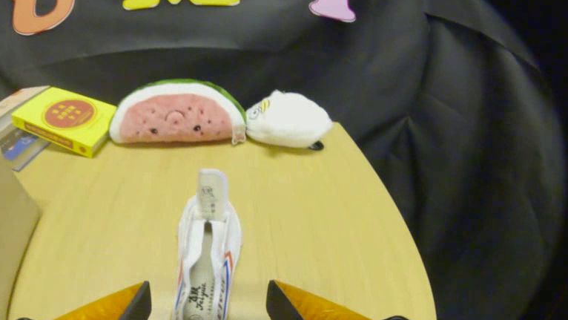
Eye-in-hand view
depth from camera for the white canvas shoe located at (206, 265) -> 23.3 centimetres.
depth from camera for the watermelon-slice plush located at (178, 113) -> 43.1 centimetres.
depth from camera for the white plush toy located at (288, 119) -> 49.3 centimetres.
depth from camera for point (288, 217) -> 37.7 centimetres.
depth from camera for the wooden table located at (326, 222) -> 38.6 centimetres.
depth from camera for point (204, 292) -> 21.0 centimetres.
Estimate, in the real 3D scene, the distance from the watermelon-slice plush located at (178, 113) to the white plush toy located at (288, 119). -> 22.2 centimetres.
